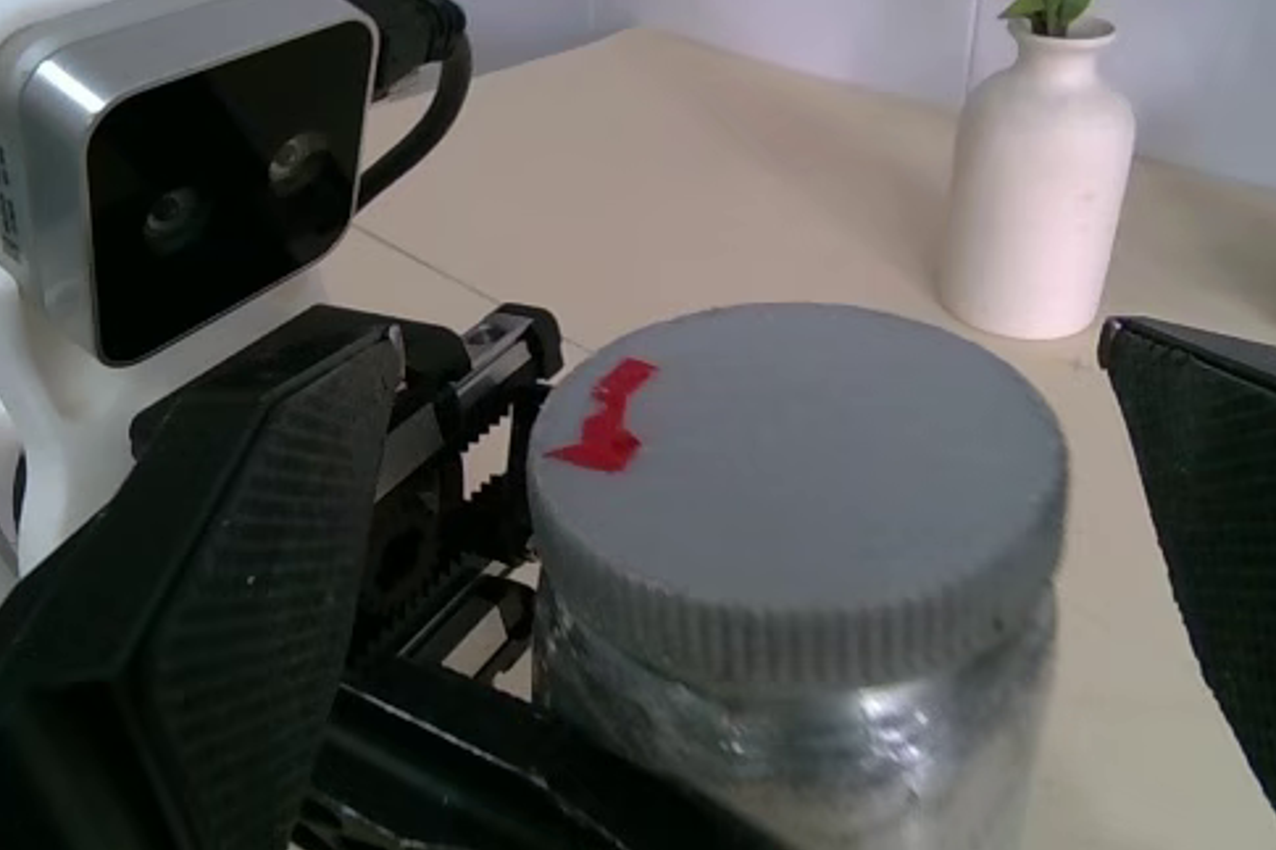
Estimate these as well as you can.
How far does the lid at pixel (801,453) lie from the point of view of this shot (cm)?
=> 8.6
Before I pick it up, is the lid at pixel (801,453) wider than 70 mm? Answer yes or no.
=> no
